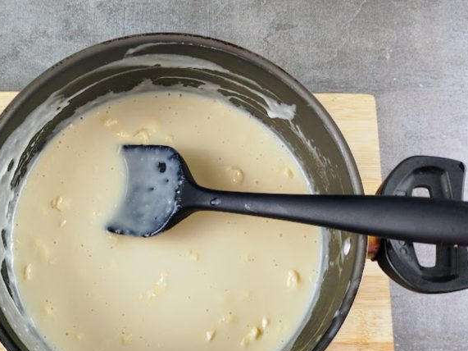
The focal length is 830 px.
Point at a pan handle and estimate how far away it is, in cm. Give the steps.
Position in the image: (403, 251)
Edges: (423, 156), (429, 292)
Span in the image = √((429 − 423)² + (292 − 156)²) = 136 px
Physical span ≈ 8.5 cm
Distance from the camera = focal length × physical span / span in the image = 830 × 8.5 / 136 = 51.9 cm
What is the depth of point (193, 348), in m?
0.565
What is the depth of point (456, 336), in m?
0.657
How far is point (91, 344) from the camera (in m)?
0.563
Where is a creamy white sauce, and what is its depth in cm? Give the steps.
Position in the image: (6, 218)
Edges: (29, 346), (140, 47)
Span in the image = √((140 − 29)² + (346 − 47)²) = 319 px
Physical span ≈ 21.0 cm
Distance from the camera = focal length × physical span / span in the image = 830 × 21.0 / 319 = 54.6 cm
